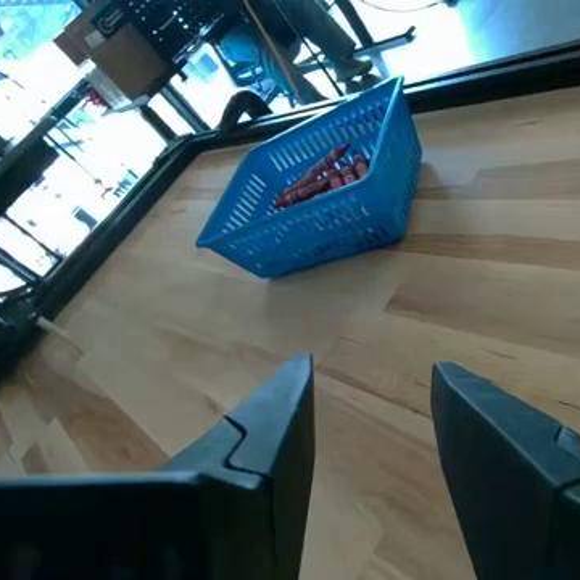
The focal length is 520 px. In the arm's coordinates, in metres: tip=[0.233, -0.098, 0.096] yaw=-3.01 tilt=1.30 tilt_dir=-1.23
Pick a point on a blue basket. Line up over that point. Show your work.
Blue basket: pixel (347, 223)
Where the gripper would land: (571, 565)
Offset right in the image ~ -0.056 m
Offset up in the image ~ 0.200 m
Image right, in the arm's axes = (cos(yaw), sin(yaw)) = (cos(-3.01), sin(-3.01)) = (-0.991, -0.131)
Image up, in the arm's axes = (-sin(yaw), cos(yaw)) = (0.131, -0.991)
Move = offset right * image right + offset up * image up = -0.056 * (-0.991, -0.131) + 0.200 * (0.131, -0.991) = (0.082, -0.191) m
Target = tip + move = (0.233, -0.098) + (0.082, -0.191) = (0.315, -0.289) m
Distance to move = sqrt(0.082**2 + (-0.191)**2) = 0.208 m
Lined up before moving (within 0.02 m)? 0.208 >= 0.02, so no
